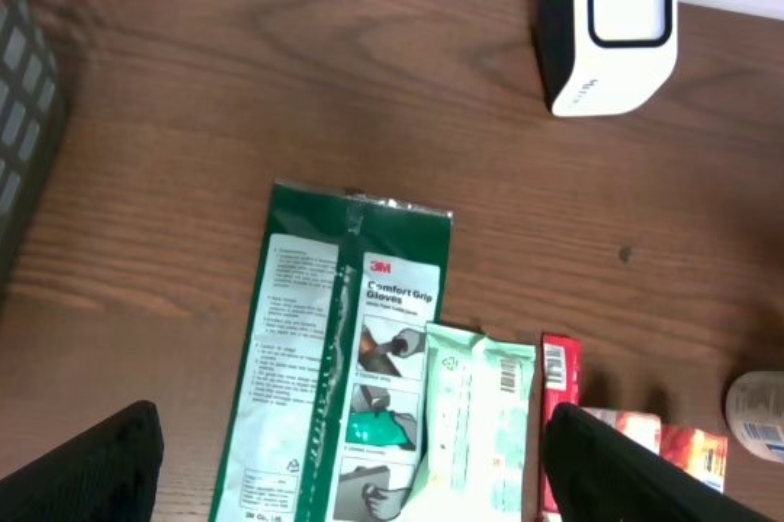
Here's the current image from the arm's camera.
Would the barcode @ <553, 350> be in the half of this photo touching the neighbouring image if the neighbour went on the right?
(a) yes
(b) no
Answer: (a)
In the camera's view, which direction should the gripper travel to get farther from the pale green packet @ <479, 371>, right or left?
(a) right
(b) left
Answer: (b)
